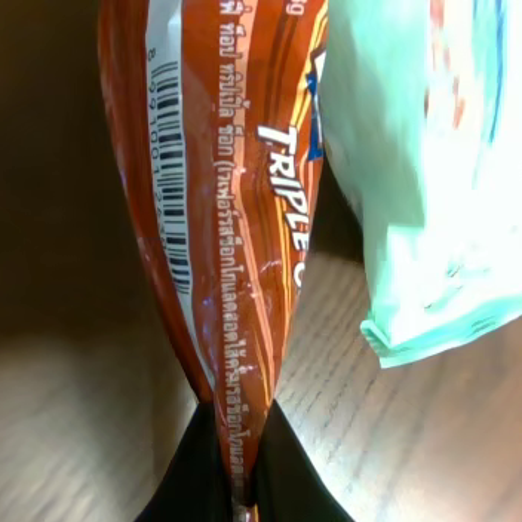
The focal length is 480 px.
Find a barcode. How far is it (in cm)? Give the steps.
Pixel: (166, 138)
Edges: (162, 64), (176, 291)
Apparent span = sqrt((176 - 162)^2 + (291 - 64)^2) = 227 px
Physical span: about 3.2 cm
Depth = focal length * physical span / apparent span = 480 * 3.2 / 227 = 6.8 cm
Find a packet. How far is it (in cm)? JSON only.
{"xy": [209, 61], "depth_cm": 6.5}
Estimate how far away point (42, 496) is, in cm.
11.8
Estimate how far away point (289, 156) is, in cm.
6.9
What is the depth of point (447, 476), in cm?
17.2
